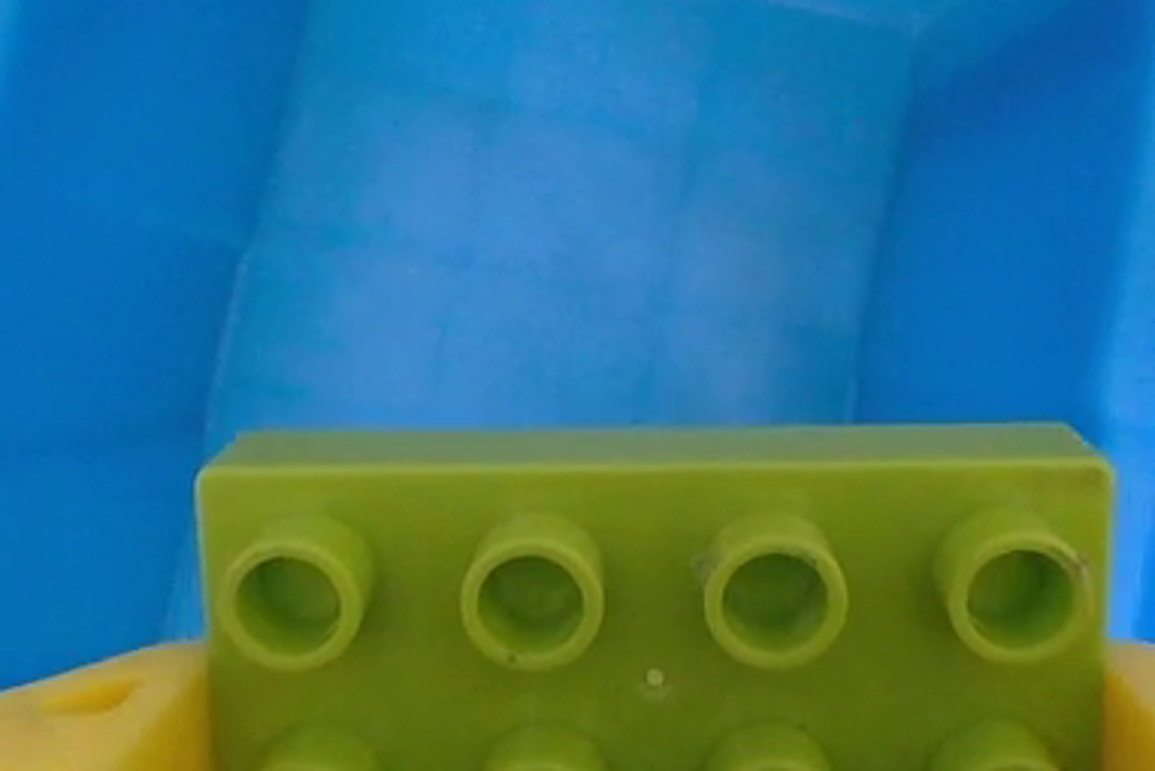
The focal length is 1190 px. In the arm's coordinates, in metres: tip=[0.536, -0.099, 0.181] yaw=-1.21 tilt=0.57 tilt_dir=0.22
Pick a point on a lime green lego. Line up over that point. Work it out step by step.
Lime green lego: pixel (654, 645)
Spot straight below the gripper: (654, 711)
Gap right in the image ≈ -0.001 m
Gap up in the image ≈ 0.007 m
Image right, in the arm's axes = (cos(yaw), sin(yaw)) = (cos(-1.21), sin(-1.21)) = (0.353, -0.936)
Image up, in the arm's axes = (-sin(yaw), cos(yaw)) = (0.936, 0.353)
Move = gap right × image right + gap up × image up = -0.001 × (0.353, -0.936) + 0.007 × (0.936, 0.353) = (0.006, 0.003) m
Goal = tip + move = (0.536, -0.099) + (0.006, 0.003) = (0.542, -0.096) m
Distance to move = √(0.006² + 0.003²) = 0.007 m
Lined up before moving (within 0.02 m)? 0.007 < 0.02, so yes
